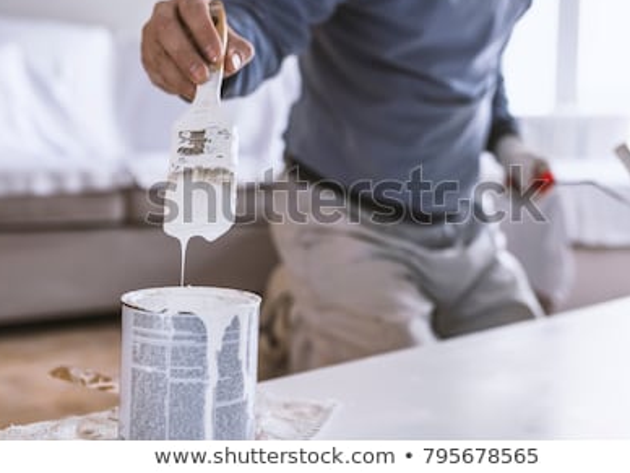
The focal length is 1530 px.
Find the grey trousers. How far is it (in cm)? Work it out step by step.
Pixel: (388, 280)
Opposite edges: (284, 270), (531, 293)
Span in pixels = √((531 − 284)² + (293 − 270)²) = 248 px
Physical span ≈ 43.6 cm
Depth = focal length × physical span ÷ span in pixels = 1530 × 43.6 ÷ 248 = 269.0 cm
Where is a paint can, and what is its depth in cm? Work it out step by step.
Pixel: (189, 364)
Opposite edges: (179, 439), (198, 286)
Span in pixels = √((198 − 179)² + (439 − 286)²) = 154 px
Physical span ≈ 15.4 cm
Depth = focal length × physical span ÷ span in pixels = 1530 × 15.4 ÷ 154 = 153.0 cm
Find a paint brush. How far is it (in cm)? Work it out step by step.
Pixel: (203, 158)
Opposite edges: (195, 234), (218, 0)
Span in pixels = √((218 − 195)² + (234 − 0)²) = 235 px
Physical span ≈ 23.8 cm
Depth = focal length × physical span ÷ span in pixels = 1530 × 23.8 ÷ 235 = 155.0 cm
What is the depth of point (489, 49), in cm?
250.6
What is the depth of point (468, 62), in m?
2.523
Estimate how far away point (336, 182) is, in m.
2.621
